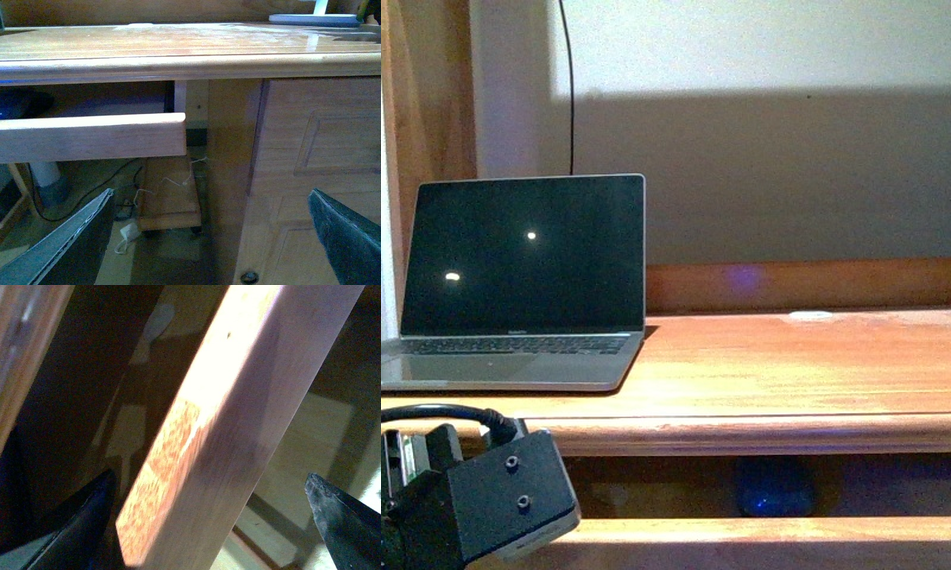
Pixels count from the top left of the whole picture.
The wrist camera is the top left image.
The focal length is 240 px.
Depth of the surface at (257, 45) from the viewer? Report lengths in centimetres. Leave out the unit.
32
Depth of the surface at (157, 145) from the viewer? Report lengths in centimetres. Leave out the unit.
26
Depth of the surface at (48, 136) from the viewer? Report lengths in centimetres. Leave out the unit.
24
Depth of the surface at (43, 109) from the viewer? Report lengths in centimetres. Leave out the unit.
28
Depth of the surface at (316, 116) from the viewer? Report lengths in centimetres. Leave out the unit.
32
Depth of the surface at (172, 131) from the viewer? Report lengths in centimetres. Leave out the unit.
25
